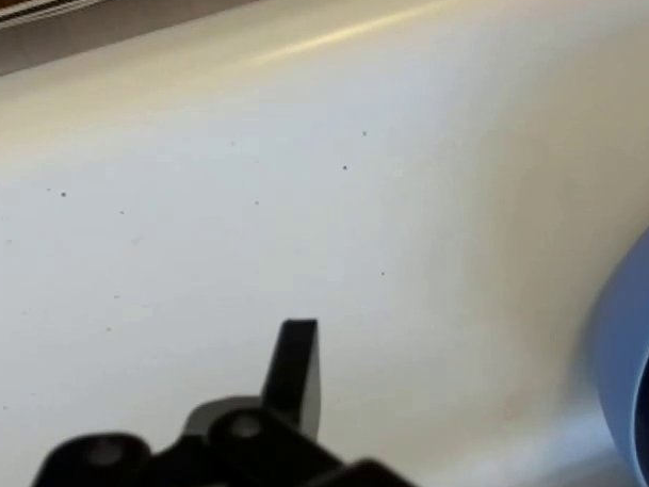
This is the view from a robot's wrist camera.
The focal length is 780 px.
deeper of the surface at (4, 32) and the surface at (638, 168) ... The surface at (4, 32).
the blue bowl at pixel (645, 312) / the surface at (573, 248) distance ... 0.045 metres.
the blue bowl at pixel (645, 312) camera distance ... 0.301 metres.
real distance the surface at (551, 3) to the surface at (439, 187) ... 0.080 metres.
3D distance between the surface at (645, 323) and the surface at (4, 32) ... 0.747 metres.
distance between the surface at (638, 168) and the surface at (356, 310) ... 0.135 metres.
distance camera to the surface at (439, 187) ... 0.306 metres.
